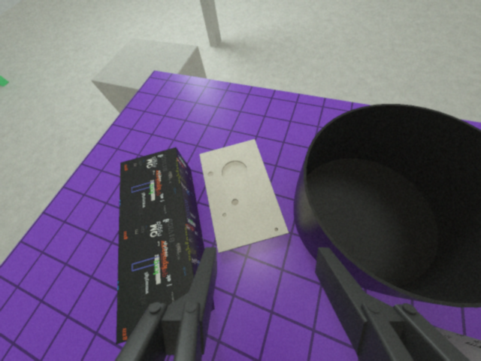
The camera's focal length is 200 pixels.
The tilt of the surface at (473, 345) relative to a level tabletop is 90°.
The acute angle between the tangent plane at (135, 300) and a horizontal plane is 0°.
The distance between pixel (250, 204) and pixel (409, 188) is 25 cm.
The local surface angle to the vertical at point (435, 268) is 6°.
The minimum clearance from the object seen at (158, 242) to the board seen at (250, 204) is 2 cm.
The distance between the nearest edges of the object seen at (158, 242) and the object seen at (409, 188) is 14 cm.
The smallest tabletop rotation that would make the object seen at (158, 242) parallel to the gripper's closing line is 75°.
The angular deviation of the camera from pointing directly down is 27°.
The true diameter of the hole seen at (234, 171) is 5 cm.
